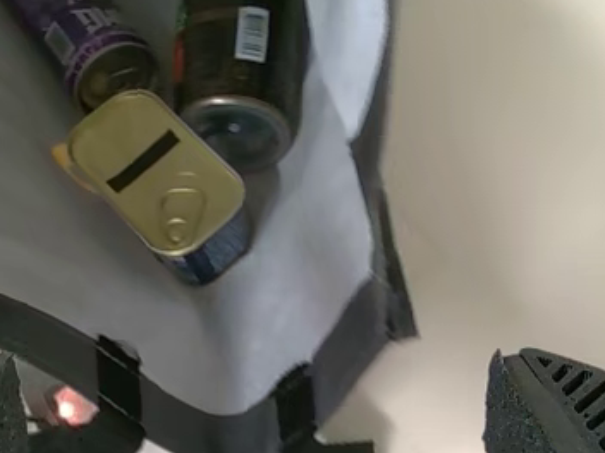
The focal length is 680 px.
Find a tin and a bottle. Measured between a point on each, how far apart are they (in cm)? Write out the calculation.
Tin: pixel (160, 175), depth ~ 33.8 cm
Bottle: pixel (244, 28), depth ~ 34.7 cm
Gap across the image ~ 8.9 cm
Depth gap = 34.7 - 33.8 = 0.9 cm
Straight-line distance = sqrt(gap across the image**2 + depth gap**2) = sqrt(8.9**2 + 0.9**2) = 8.9 cm
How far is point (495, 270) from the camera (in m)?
0.345
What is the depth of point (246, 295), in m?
0.357
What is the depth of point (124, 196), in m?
0.336
